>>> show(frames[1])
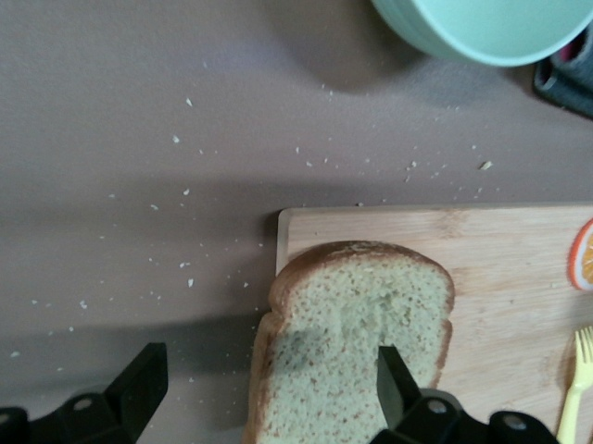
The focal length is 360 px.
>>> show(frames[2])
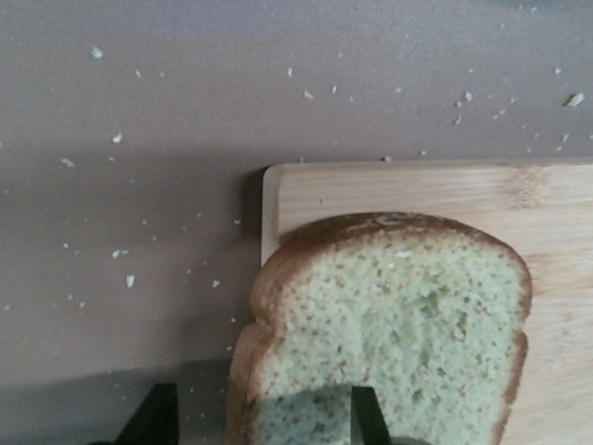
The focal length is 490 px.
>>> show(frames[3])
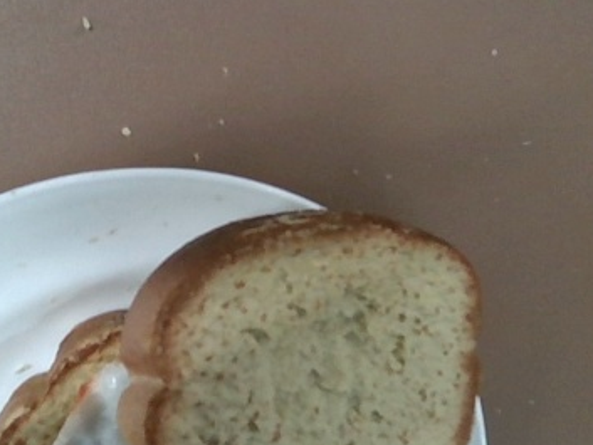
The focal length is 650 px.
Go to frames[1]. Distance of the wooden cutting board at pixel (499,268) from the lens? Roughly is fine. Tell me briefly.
225mm from the camera.
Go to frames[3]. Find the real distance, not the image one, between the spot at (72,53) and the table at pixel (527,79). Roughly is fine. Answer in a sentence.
I get 154mm.
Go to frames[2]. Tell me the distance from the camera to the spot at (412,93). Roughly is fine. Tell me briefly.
172mm from the camera.
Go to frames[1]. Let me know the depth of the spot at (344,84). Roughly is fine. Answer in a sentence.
Its depth is about 177mm.
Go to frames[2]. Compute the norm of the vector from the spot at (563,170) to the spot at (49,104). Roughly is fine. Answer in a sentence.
My estimate is 179mm.
